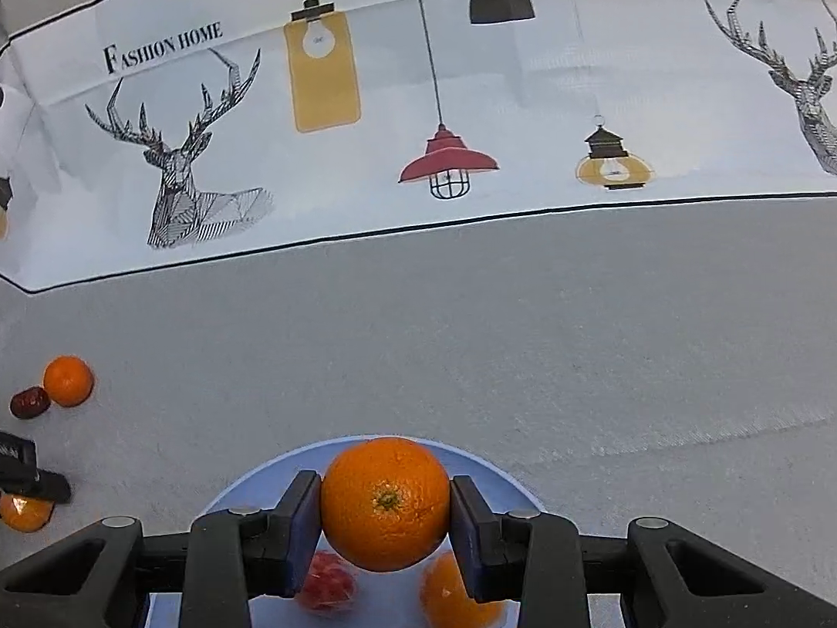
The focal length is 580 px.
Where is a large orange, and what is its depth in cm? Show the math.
Pixel: (384, 504)
Opposite edges: (384, 438), (384, 571)
Span in pixels = 571 - 438 = 133 px
True span ≈ 3.2 cm
Distance = focal length · true span / span in pixels = 580 · 3.2 / 133 = 14.0 cm
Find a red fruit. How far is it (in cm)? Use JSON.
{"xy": [329, 592], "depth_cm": 24.0}
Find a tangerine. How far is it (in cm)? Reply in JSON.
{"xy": [453, 612], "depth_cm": 22.0}
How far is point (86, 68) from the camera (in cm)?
48.9
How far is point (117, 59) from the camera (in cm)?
48.6
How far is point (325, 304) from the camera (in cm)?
40.2
